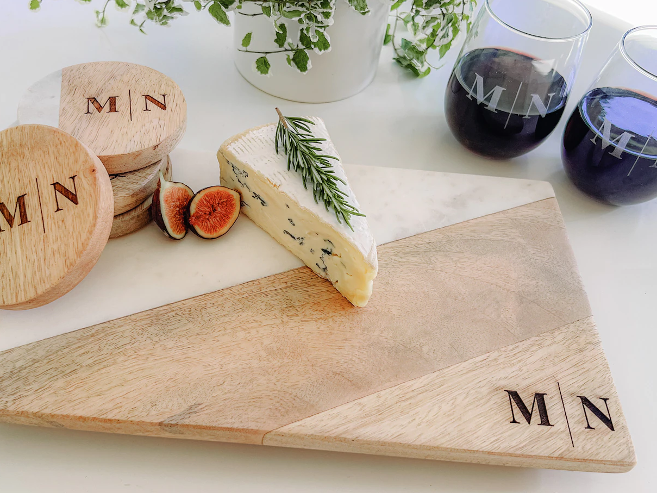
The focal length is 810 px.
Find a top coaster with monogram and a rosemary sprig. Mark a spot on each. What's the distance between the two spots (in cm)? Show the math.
Top coaster with monogram: pixel (35, 214), depth: about 42.8 cm
Rosemary sprig: pixel (312, 164), depth: about 45.4 cm
Difference across the image: about 14.9 cm
Depth difference = 45.4 - 42.8 = 2.6 cm
Total distance = sqrt(difference across the image^2 + depth difference^2) = sqrt(14.9^2 + 2.6^2) = 15.1 cm
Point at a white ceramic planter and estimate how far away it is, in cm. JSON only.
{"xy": [325, 64], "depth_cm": 55.8}
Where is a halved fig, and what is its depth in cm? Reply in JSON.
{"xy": [171, 207], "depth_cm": 46.8}
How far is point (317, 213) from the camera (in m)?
0.44
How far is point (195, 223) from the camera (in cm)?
47.2
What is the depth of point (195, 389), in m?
0.41
